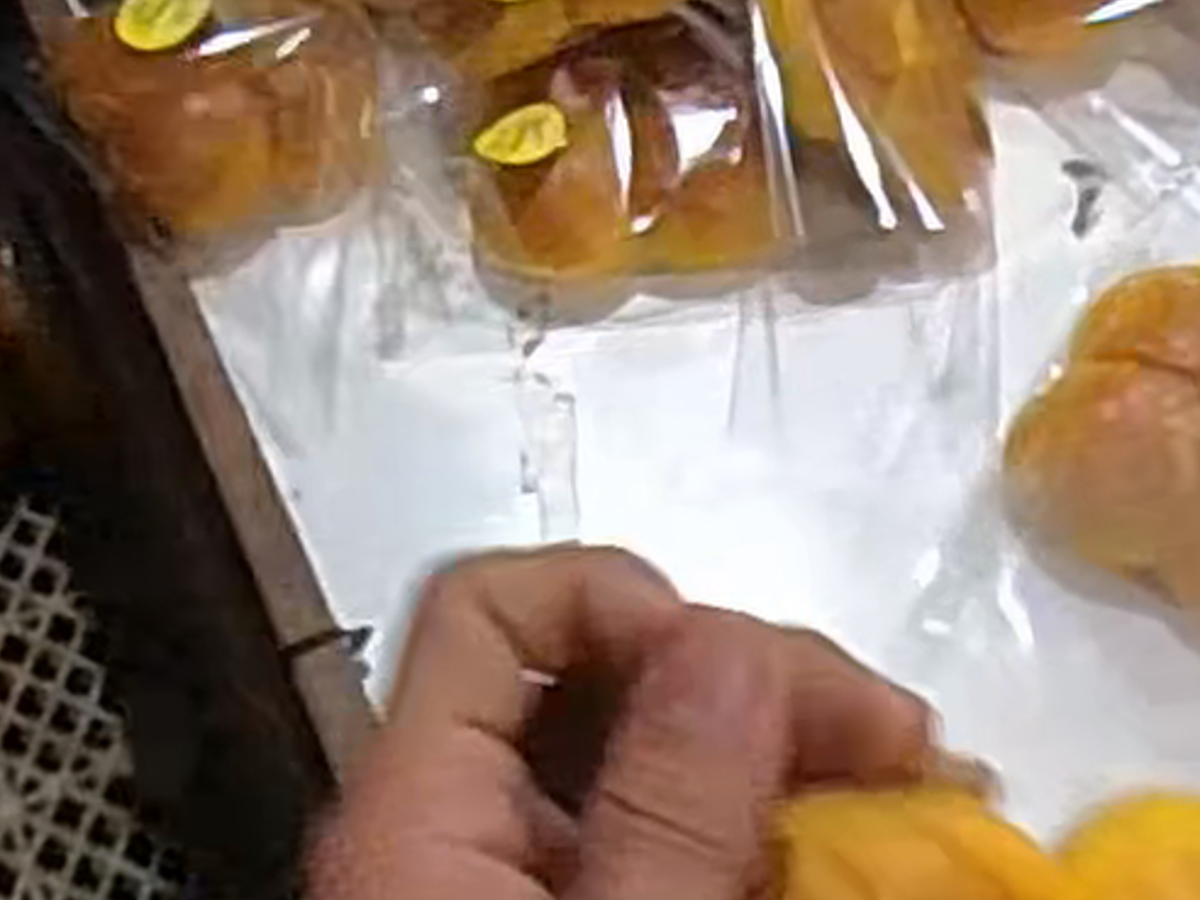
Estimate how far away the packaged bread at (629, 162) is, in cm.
63.5
